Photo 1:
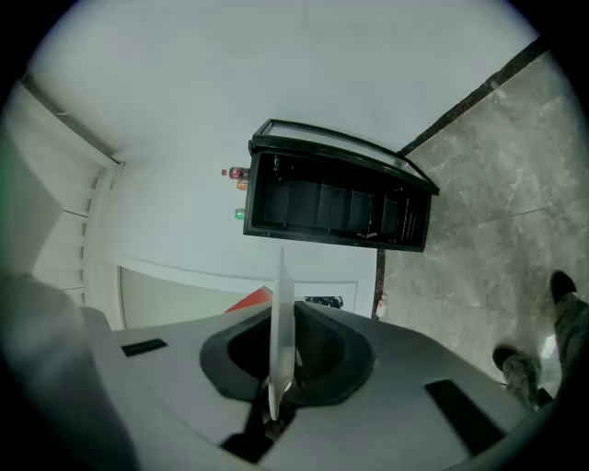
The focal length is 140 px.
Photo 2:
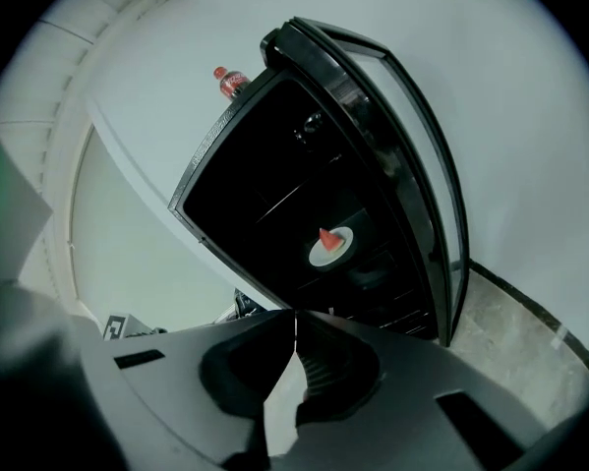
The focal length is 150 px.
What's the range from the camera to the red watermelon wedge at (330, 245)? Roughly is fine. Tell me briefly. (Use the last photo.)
Close to 0.38 m.
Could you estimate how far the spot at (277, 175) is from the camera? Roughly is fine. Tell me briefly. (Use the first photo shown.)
0.62 m from the camera.
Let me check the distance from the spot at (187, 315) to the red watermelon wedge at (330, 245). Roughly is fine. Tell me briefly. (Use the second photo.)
About 1.43 m apart.
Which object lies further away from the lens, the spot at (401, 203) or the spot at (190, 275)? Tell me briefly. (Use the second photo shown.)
The spot at (190, 275) is further away.
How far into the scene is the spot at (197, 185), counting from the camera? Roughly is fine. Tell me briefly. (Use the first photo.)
Looks like 0.79 m.
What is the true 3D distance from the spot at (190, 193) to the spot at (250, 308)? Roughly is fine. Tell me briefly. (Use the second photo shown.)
0.78 m
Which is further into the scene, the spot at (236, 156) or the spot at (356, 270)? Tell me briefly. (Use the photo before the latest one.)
I'd go with the spot at (356, 270).
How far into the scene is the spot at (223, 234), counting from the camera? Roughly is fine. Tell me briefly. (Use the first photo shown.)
Depth: 0.82 m.
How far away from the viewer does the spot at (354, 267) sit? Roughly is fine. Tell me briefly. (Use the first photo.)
It's 0.94 m away.
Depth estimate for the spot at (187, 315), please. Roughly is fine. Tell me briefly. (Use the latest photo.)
Maybe 1.07 m.
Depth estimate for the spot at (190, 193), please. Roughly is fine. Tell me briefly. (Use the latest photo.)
The spot at (190, 193) sits about 0.25 m away.
